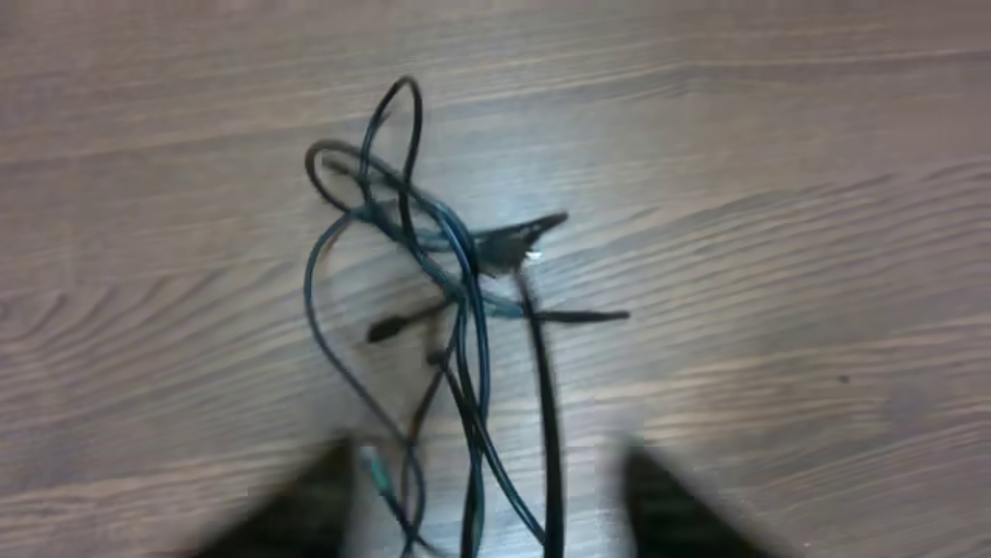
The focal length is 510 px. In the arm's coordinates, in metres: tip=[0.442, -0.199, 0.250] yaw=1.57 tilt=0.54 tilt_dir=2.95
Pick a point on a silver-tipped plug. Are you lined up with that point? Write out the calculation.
Silver-tipped plug: at (530, 237)
Where the gripper would land: (453, 355)
Gap right in the picture ≈ 0.054 m
Gap up in the picture ≈ 0.084 m
Picture right, in the arm's axes = (cos(yaw), sin(yaw)) = (cos(1.57), sin(1.57)) = (0.001, 1.000)
Picture up, in the arm's axes = (-sin(yaw), cos(yaw)) = (-1.000, 0.001)
Move = gap right × picture right + gap up × picture up = 0.054 × (0.001, 1.000) + 0.084 × (-1.000, 0.001) = (-0.084, 0.054) m
Goal = tip + move = (0.442, -0.199) + (-0.084, 0.054) = (0.358, -0.145) m
Distance to move = √((-0.084)² + 0.054²) = 0.100 m
Lined up (within 0.02 m)? 0.100 ≥ 0.02, so no
